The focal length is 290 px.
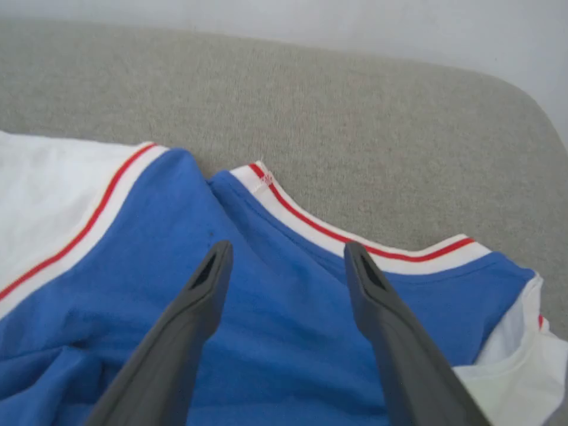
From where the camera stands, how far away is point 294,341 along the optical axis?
0.156 metres

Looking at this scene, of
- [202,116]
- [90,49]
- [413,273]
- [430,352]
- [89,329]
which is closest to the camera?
[430,352]

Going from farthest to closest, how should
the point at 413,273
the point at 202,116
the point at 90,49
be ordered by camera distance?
the point at 90,49 → the point at 202,116 → the point at 413,273

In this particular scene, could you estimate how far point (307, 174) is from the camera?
215mm

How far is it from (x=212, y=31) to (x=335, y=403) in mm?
452

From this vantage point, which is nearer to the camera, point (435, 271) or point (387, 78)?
point (435, 271)

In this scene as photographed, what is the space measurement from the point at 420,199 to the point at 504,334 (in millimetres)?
101

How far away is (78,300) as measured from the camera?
14.5 cm

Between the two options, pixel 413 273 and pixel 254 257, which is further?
pixel 413 273

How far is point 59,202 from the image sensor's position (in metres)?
0.172

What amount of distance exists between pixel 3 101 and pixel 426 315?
13.18 inches

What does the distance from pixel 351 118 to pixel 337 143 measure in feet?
0.115

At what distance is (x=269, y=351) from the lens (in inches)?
5.86

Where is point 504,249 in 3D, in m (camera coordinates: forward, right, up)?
(0.213, 0.164, -0.027)

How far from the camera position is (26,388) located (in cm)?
12.6

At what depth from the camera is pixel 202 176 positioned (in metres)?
0.183

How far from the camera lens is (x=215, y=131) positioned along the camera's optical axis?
0.224 meters

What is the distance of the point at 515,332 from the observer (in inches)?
6.53

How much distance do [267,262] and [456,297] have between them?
0.121 metres

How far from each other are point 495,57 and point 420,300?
1.350ft

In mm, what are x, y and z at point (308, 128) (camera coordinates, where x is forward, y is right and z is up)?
(239, 20, 69)

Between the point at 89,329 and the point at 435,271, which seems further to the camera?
the point at 435,271

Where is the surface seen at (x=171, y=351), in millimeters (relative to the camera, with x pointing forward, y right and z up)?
(69, -27, -33)
